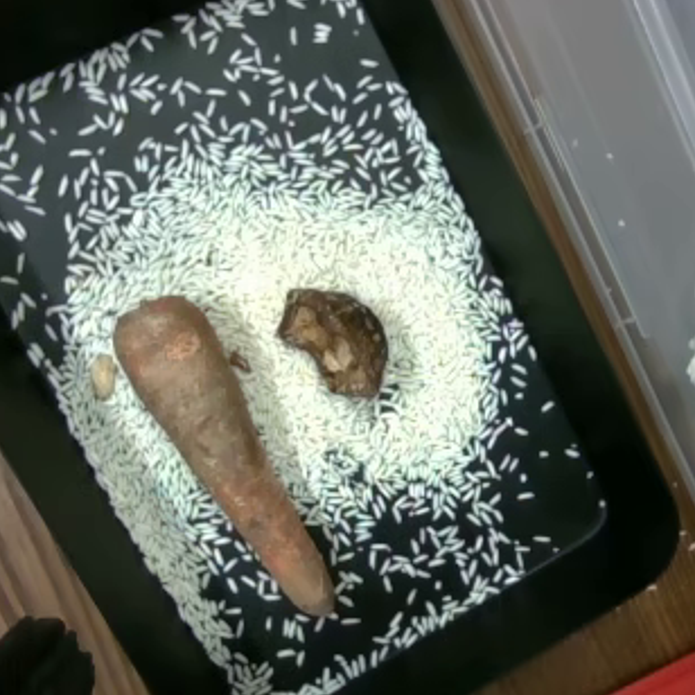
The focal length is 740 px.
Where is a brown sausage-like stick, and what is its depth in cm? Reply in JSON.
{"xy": [170, 348], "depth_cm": 23.3}
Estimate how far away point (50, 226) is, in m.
0.26
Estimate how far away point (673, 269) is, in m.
0.24
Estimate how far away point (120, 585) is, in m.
0.25
